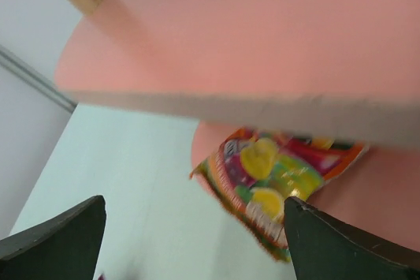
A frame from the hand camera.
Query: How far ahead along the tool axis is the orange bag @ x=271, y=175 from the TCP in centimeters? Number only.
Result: 5.0
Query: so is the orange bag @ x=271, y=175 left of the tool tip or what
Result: No.
